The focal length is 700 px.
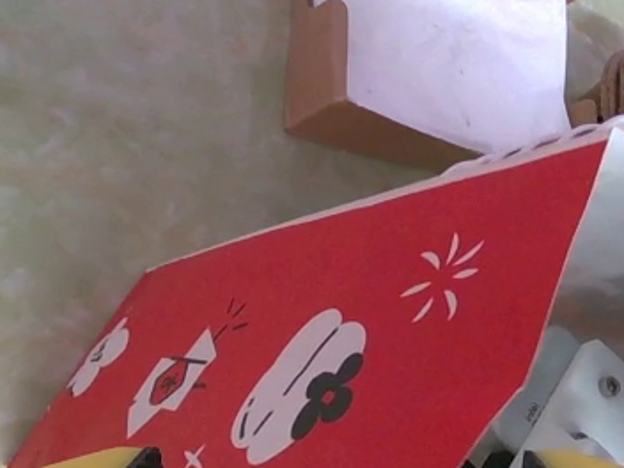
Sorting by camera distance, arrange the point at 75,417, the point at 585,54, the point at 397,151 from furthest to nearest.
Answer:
the point at 585,54
the point at 397,151
the point at 75,417

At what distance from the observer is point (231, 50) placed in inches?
15.66

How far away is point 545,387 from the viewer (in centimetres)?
17.8

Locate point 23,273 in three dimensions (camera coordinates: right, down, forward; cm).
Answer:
(-13.2, 1.8, 32.2)

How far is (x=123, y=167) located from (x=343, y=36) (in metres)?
0.136

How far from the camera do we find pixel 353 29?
1.346 feet

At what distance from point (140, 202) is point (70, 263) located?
0.153 feet

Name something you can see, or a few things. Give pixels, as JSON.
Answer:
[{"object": "red side panel", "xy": [332, 399]}]

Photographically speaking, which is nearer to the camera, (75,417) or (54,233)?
(75,417)

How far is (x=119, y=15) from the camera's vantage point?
0.366 m

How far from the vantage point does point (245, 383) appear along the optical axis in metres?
0.162

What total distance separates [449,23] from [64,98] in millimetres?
247

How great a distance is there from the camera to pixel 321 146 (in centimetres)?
42.0

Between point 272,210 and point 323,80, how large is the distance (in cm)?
7.7

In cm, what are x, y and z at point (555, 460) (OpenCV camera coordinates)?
(3.0, 2.8, 8.4)

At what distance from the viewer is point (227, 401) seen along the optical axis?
0.533ft

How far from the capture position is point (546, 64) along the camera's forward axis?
0.492 metres

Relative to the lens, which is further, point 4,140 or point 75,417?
point 4,140
